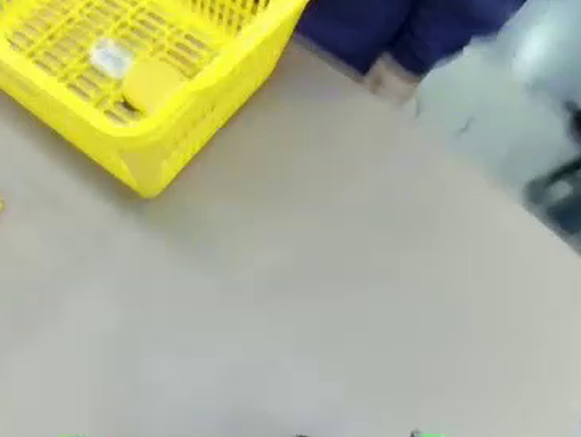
Input: please estimate depth for the spot at (x=338, y=133)
Answer in cm. Answer in a sentence.
Output: In this image, the depth of the spot at (x=338, y=133) is roughly 57.2cm.
Input: Along the viewing direction, how far away is the spot at (x=266, y=137) in cm? Answer in a sentence.
Output: The range from the camera to the spot at (x=266, y=137) is 55.9cm.
Input: From the camera's viewpoint, is the spot at (x=556, y=8) closer in than the spot at (x=427, y=359)? Write 1 for yes and 0 for no.
Output: 0
Input: From the camera's viewpoint, is the spot at (x=43, y=284) closer in than the spot at (x=215, y=24)? Write 1 for yes and 0 for no.
Output: 1
